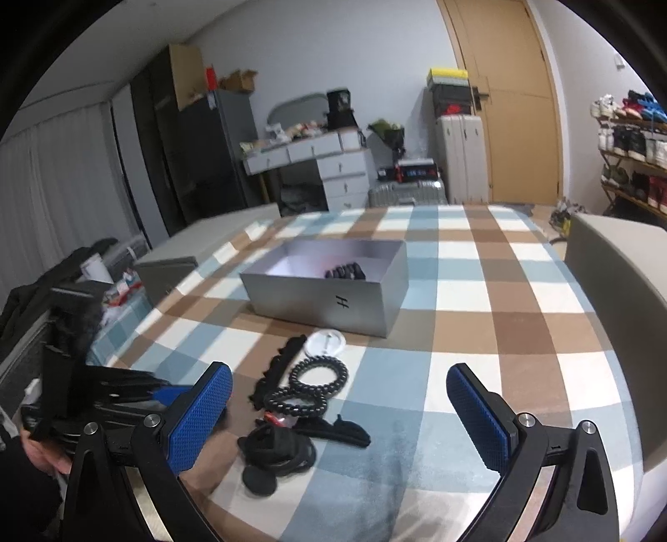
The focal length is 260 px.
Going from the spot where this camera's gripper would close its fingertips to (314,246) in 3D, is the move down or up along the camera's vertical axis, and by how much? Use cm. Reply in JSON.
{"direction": "up", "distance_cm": 9.5}

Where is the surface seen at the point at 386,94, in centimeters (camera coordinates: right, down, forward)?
(35.9, -154.8, 159.0)

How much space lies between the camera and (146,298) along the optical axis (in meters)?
0.748

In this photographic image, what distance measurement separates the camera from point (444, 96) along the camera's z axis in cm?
121.7

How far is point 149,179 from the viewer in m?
2.078

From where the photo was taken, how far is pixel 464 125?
47.30 inches

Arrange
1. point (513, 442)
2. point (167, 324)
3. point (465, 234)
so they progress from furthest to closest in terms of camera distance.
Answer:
1. point (465, 234)
2. point (167, 324)
3. point (513, 442)

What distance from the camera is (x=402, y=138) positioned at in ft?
5.360

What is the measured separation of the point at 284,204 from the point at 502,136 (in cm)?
192.5

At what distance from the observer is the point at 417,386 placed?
0.191 m

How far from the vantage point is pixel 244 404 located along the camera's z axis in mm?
204

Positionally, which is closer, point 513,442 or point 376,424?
point 513,442

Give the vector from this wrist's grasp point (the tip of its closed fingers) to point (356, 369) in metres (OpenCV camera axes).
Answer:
(0.012, 0.034, 0.091)

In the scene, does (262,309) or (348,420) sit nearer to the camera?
(348,420)

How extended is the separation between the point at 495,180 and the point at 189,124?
8.768 ft

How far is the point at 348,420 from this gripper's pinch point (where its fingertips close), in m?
0.079

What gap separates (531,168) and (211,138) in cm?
268.1

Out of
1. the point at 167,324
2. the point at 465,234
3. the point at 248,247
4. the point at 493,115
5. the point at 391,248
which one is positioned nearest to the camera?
the point at 391,248

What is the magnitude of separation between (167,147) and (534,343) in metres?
2.912

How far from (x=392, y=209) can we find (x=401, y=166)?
0.906 meters

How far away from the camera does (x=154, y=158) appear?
6.321 feet

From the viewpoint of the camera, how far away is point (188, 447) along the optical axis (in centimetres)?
6.2

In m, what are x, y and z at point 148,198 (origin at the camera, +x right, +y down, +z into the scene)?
(-2.212, -1.051, 2.206)

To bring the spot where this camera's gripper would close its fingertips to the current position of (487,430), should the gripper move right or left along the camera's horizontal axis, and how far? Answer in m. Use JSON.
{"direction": "right", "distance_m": 0.048}

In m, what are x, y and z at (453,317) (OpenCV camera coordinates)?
(0.117, 0.029, 0.249)

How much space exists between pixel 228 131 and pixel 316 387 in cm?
215.0

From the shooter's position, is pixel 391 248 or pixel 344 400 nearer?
pixel 344 400
